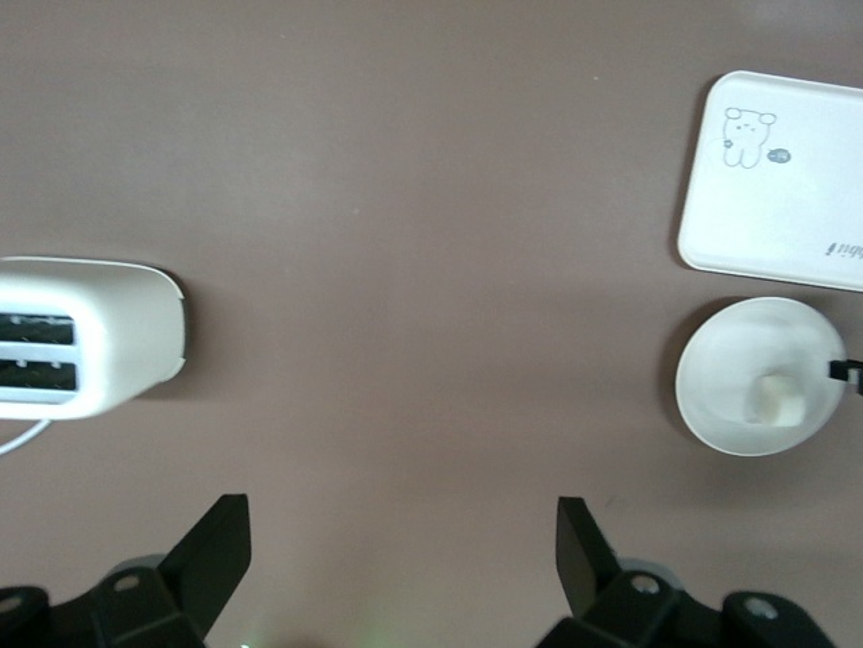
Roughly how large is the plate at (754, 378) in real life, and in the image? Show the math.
Real size ≈ 20.1 cm
Edge pixels: (760, 297), (760, 455)
Size in the image = 455 − 297 = 158 px
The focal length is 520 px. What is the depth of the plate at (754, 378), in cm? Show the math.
Depth = focal length × real size / size in the image = 520 × 20.1 / 158 = 66.2 cm
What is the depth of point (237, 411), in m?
0.630
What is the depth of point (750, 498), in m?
0.683
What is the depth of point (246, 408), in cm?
63.0
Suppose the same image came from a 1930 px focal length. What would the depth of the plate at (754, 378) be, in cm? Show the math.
Depth = focal length × real size / size in the image = 1930 × 20.1 / 158 = 245.5 cm
